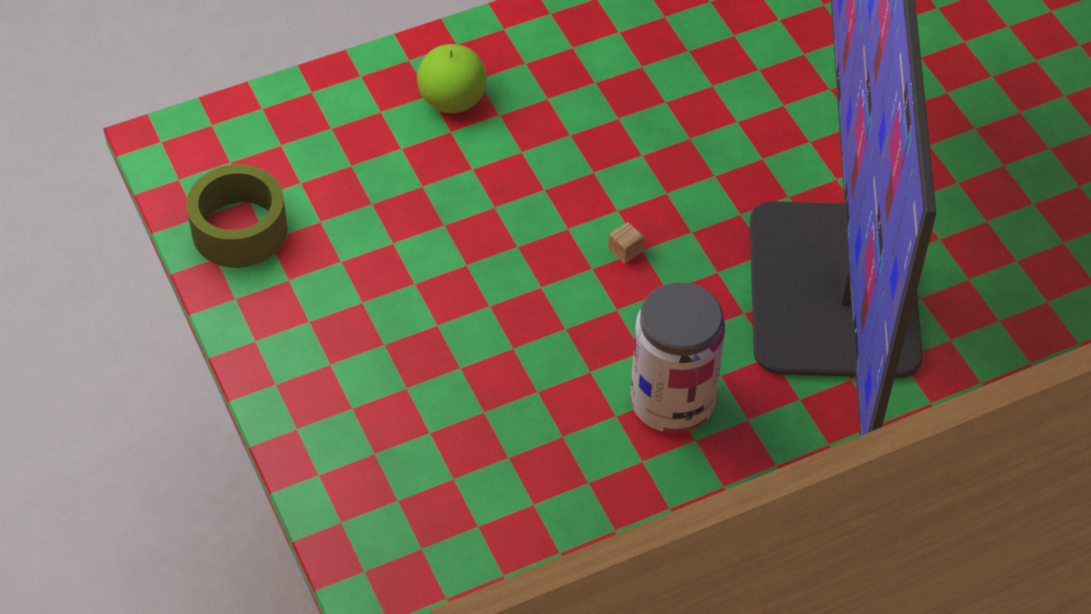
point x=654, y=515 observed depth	2.03 m
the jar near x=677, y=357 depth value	1.99 m
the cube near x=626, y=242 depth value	2.20 m
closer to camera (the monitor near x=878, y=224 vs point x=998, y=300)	the monitor near x=878, y=224
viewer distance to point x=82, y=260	2.97 m
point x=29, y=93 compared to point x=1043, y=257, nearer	point x=1043, y=257
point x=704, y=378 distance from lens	2.02 m
